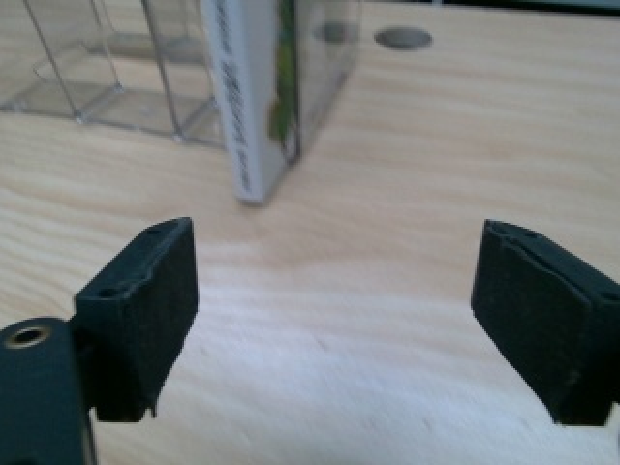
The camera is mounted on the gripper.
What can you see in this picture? Two dark gripper fingers, a disc-style case with a printed spine, a clear divided holder, a wooden tabletop
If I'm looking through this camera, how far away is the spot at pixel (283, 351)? around 16.5 cm
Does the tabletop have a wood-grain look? Yes, the surface shows a pale wood grain.
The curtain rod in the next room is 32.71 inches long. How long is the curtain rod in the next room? 32.71 inches
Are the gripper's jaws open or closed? The jaws are open, with a gap between them.
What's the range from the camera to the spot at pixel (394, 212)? around 21.7 cm
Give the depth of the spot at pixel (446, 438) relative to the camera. around 14.2 cm
